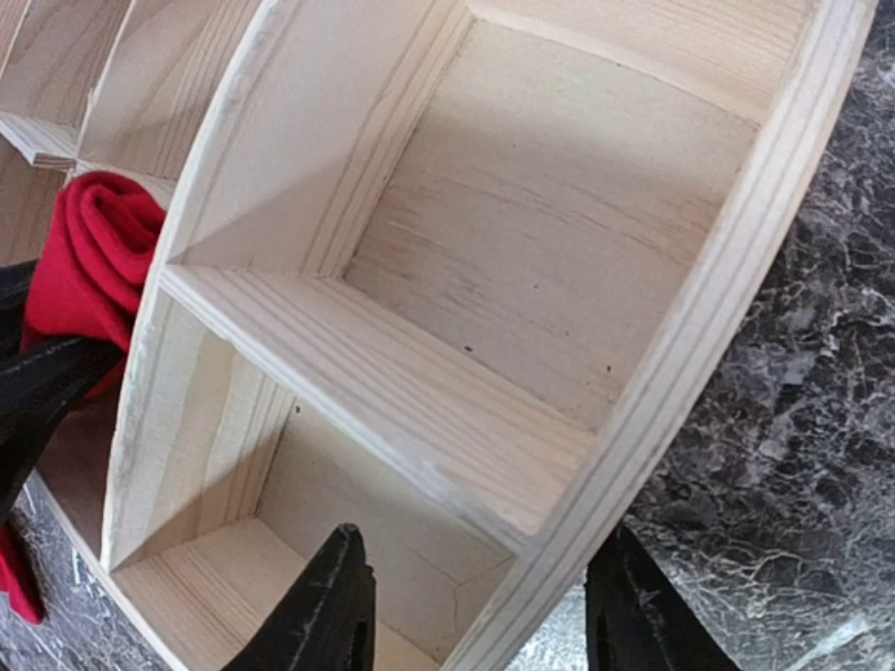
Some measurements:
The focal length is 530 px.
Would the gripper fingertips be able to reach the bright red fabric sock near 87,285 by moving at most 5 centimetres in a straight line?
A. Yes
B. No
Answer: B.
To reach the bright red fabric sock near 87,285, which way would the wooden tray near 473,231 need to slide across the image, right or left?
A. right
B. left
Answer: B.
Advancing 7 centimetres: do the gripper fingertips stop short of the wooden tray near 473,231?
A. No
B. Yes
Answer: A.
